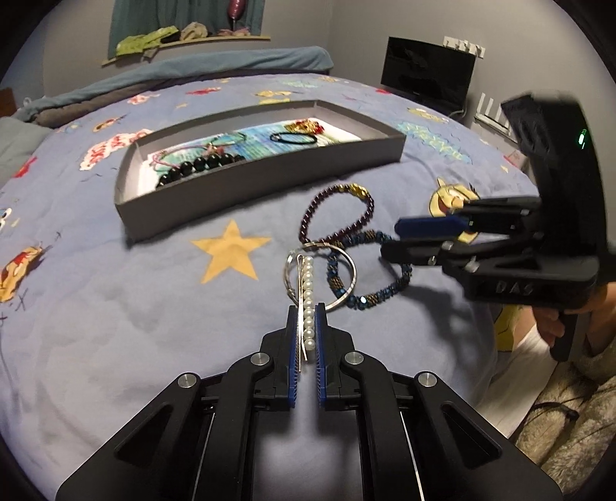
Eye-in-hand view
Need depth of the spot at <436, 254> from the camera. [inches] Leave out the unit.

4.9

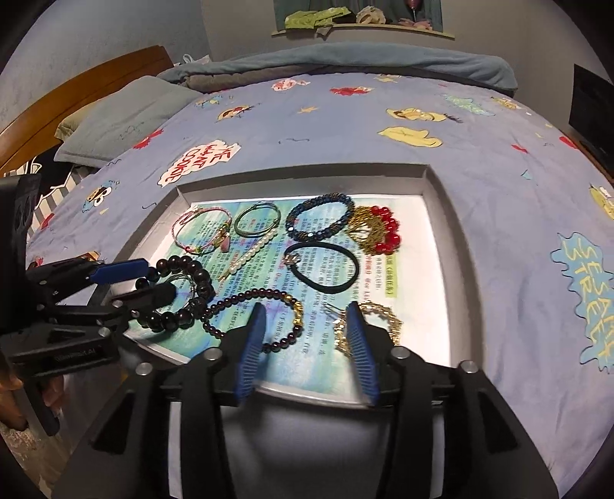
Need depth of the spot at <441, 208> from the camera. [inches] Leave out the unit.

6.4

